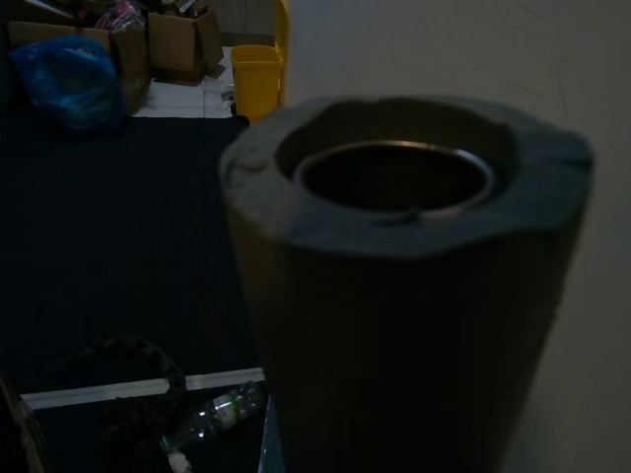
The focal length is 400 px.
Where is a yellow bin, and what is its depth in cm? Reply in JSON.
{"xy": [259, 73], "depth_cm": 156.9}
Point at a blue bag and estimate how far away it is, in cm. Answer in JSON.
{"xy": [69, 76], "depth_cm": 136.6}
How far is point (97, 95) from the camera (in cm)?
140.3
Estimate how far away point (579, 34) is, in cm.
32.5
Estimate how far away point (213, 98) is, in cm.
182.3
